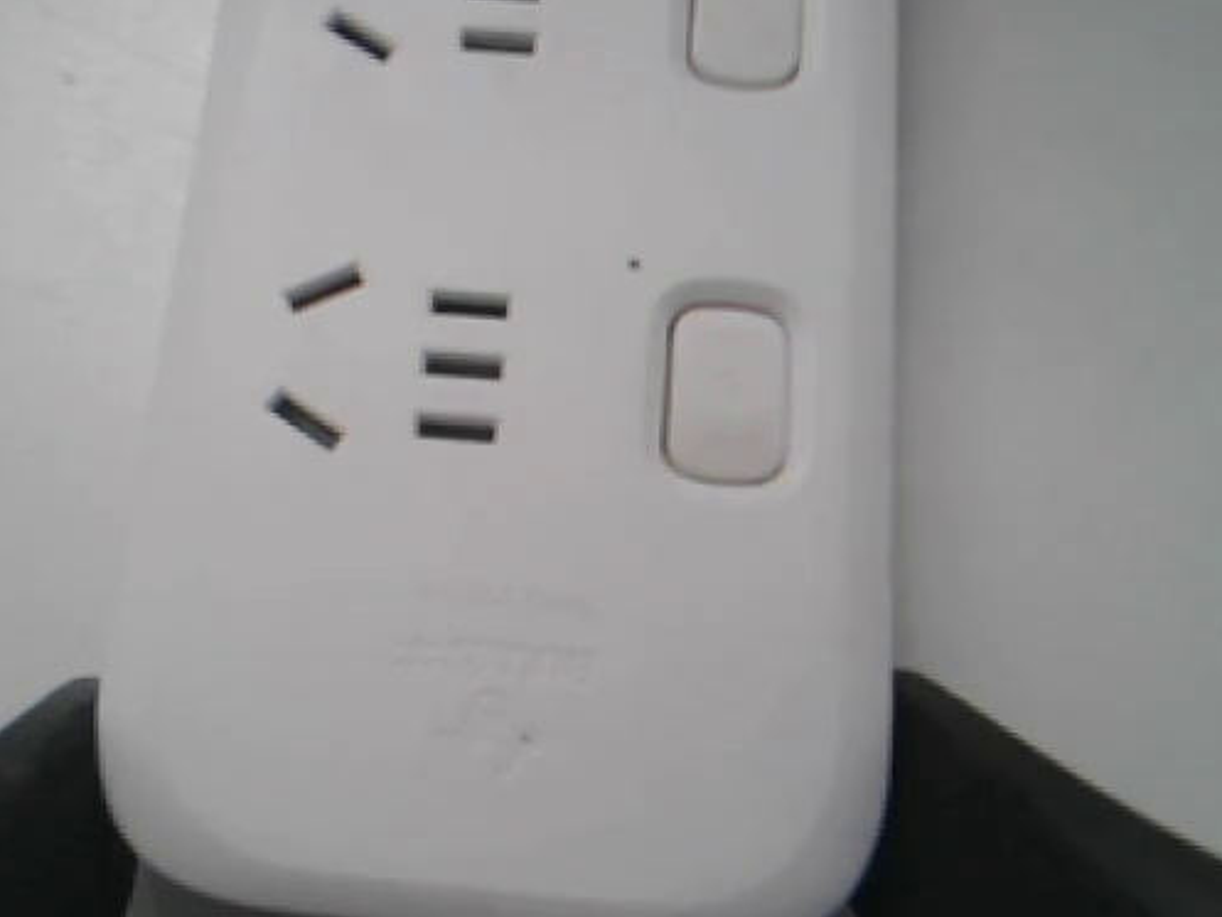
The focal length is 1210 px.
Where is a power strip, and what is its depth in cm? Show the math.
Position in the image: (505, 615)
Edge pixels: (148, 446), (888, 453)
Span in pixels = sqrt((888 - 148)**2 + (453 - 446)**2) = 740 px
True span ~ 7.1 cm
Distance from the camera = focal length * true span / span in pixels = 1210 * 7.1 / 740 = 11.6 cm
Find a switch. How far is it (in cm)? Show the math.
Position in the image: (724, 433)
Edge pixels: (667, 395), (788, 395)
Span in pixels = 788 - 667 = 121 px
True span ~ 1.2 cm
Distance from the camera = focal length * true span / span in pixels = 1210 * 1.2 / 121 = 12.0 cm
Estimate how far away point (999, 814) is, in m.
0.093
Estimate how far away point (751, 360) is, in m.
0.117
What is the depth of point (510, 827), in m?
0.104
